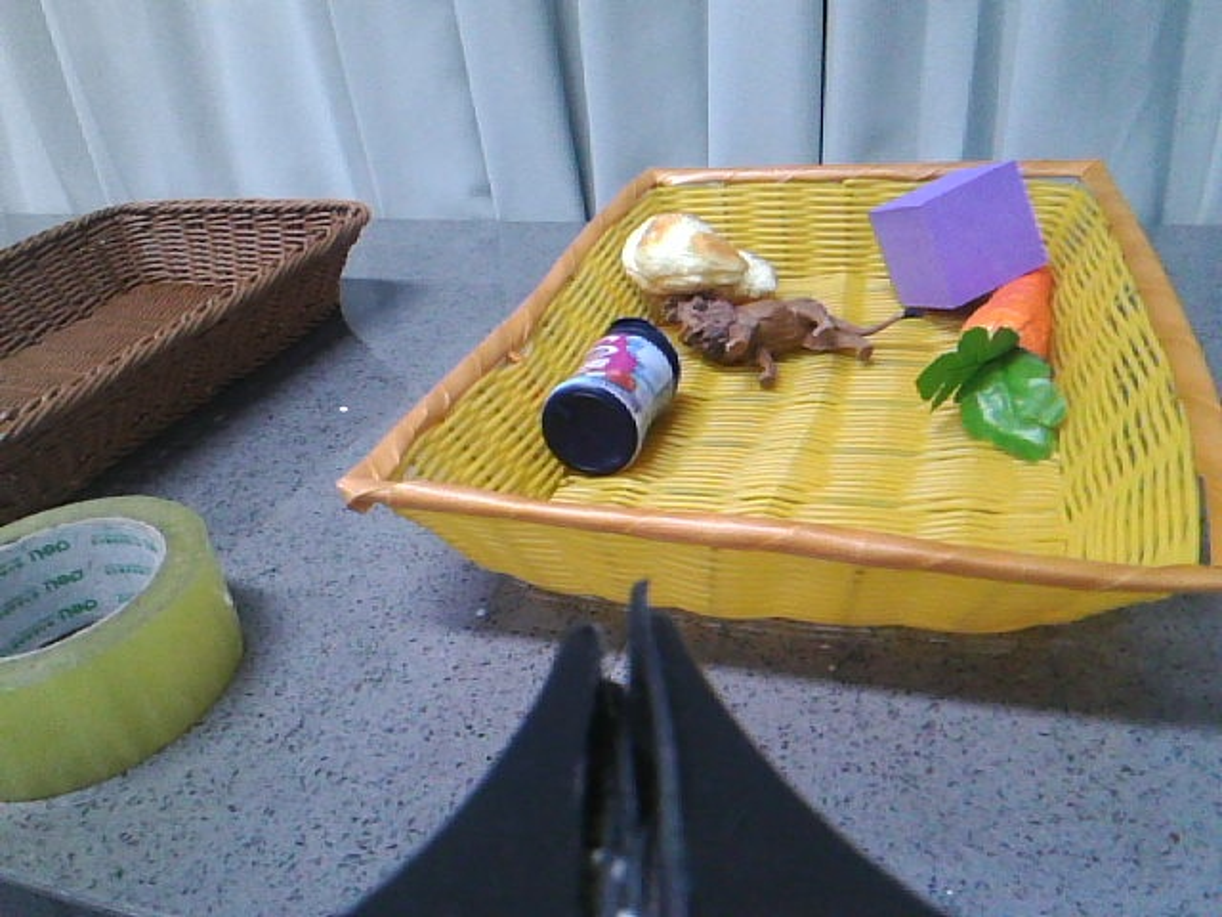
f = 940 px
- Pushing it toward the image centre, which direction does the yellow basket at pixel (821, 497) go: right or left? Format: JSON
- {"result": "left"}
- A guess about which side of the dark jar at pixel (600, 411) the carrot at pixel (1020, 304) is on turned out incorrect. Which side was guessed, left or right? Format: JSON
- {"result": "left"}
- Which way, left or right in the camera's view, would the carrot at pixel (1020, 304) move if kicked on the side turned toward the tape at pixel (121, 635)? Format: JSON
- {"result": "right"}
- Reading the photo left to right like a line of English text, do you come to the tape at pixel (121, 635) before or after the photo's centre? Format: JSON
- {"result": "before"}
